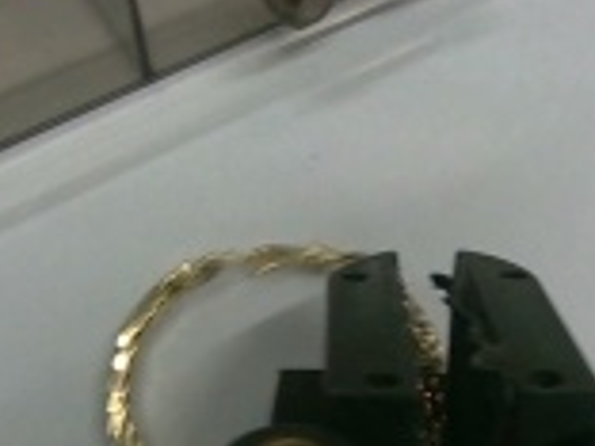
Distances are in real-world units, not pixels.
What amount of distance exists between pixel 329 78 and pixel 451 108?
21mm

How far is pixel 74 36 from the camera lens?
122 millimetres

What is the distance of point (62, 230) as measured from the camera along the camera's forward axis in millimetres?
126

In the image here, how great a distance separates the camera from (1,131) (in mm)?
129

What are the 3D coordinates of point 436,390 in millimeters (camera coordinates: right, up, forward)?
(16, -19, 93)

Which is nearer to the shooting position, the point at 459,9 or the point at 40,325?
the point at 40,325

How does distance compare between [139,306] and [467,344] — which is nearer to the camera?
[467,344]

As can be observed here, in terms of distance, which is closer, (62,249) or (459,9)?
(62,249)

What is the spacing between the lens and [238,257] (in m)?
0.123

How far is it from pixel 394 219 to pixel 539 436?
0.058 metres

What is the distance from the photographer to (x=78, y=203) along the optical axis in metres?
0.128

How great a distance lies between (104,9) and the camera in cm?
12.1

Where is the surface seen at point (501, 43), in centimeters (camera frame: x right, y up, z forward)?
(3.5, 3.1, 14.5)

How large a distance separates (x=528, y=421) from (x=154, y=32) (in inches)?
3.36

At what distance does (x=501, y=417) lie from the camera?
0.244 feet

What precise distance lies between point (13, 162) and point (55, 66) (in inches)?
0.70

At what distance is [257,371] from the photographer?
0.114 meters

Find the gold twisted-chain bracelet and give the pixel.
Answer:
(154, 356)
